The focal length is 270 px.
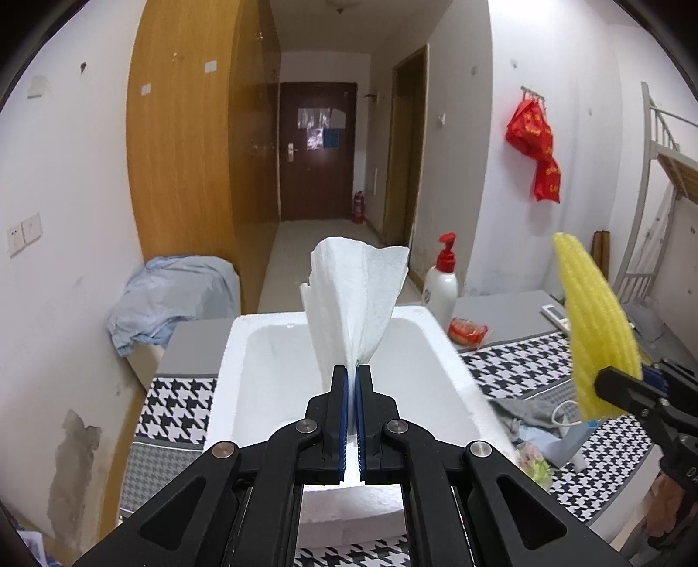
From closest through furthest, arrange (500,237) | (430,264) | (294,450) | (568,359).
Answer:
(294,450) < (568,359) < (500,237) < (430,264)

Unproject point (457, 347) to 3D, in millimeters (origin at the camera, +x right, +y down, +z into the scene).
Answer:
(188, 79, 444)

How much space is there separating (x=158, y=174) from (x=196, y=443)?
1.325 m

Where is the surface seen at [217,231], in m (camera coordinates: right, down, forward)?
(-0.679, -0.365, 1.211)

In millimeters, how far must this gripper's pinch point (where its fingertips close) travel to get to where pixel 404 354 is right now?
125

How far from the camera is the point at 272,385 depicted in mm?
241

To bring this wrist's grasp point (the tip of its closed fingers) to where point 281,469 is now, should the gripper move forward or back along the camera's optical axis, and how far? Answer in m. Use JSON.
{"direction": "back", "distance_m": 0.071}

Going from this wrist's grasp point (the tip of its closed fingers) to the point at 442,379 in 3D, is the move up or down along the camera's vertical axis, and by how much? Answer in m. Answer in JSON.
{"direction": "down", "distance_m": 0.022}

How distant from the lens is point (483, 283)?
153.4cm

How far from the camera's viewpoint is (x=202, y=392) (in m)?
0.339

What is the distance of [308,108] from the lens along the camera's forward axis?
2892mm

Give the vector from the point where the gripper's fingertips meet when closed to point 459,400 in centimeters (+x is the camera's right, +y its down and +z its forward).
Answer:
(7.3, 3.1, 3.2)

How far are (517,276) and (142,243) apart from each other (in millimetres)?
2316

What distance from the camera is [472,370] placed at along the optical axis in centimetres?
39.8

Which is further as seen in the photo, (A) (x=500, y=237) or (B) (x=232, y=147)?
(A) (x=500, y=237)

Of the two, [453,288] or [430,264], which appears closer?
[453,288]

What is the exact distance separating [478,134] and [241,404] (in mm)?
1590

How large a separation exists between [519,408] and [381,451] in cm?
34.1

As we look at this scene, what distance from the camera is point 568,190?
125.5cm

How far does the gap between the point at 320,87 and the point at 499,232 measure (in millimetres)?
3130

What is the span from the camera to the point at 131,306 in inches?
35.24

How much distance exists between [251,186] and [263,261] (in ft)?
2.347

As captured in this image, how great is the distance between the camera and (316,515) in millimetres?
96

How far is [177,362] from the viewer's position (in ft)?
1.259

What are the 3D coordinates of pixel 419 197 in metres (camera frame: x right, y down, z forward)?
(0.542, -0.846, 1.984)

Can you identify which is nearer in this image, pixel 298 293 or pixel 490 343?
pixel 490 343

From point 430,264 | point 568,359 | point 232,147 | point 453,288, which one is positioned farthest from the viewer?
point 430,264
